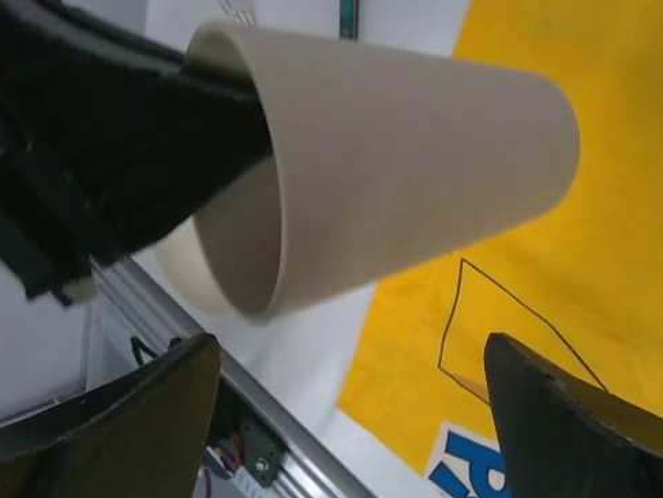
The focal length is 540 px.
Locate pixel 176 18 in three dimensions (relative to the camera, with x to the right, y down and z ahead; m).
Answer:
(-0.148, -0.220, 0.525)

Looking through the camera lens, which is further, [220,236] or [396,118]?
[220,236]

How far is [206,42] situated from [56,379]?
0.811 m

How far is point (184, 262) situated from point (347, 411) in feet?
0.811

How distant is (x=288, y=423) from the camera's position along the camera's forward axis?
0.539m

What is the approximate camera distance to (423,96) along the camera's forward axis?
0.157 m

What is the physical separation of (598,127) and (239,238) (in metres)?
0.213

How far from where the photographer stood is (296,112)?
131mm

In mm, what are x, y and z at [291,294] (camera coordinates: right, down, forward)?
(-11, 12, 148)

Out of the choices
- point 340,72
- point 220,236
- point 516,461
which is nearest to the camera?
point 516,461

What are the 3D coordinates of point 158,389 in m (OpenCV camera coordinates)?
(-0.033, 0.027, 0.102)

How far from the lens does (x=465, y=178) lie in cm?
16.5

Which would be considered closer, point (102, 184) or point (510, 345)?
point (510, 345)

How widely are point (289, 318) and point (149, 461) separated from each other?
406 millimetres

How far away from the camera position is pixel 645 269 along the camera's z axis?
0.939 ft

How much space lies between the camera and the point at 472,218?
0.576ft

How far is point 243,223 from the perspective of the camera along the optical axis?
20.2 centimetres

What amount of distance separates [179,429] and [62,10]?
12.1 cm

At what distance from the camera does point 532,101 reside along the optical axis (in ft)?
0.611

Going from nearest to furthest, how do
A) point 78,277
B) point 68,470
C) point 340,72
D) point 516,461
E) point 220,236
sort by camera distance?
point 68,470
point 516,461
point 340,72
point 78,277
point 220,236

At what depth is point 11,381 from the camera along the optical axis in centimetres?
77.0

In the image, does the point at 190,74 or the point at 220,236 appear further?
the point at 220,236

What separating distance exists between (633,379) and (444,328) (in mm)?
129
